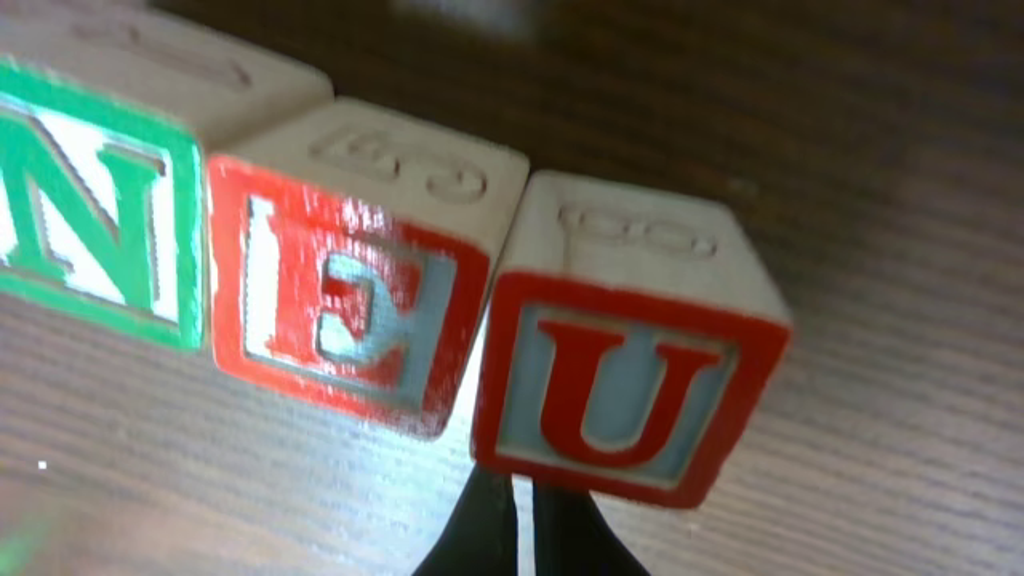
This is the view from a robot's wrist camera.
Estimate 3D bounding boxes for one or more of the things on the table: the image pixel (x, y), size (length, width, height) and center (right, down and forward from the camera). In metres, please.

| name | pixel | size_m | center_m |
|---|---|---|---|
| wooden letter block | [356, 245] | [0.029, 0.028, 0.031] | [-0.016, -0.005, 0.069] |

